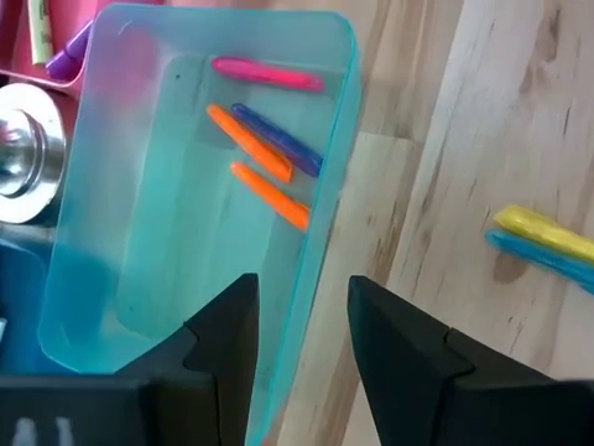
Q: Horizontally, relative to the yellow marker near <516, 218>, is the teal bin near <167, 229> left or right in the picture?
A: left
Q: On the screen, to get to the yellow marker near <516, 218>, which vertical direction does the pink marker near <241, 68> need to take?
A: down
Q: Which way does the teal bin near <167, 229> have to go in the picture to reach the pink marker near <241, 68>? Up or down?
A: up
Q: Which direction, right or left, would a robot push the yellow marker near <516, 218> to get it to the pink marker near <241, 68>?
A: left
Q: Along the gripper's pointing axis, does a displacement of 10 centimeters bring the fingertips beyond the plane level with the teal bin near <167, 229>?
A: No
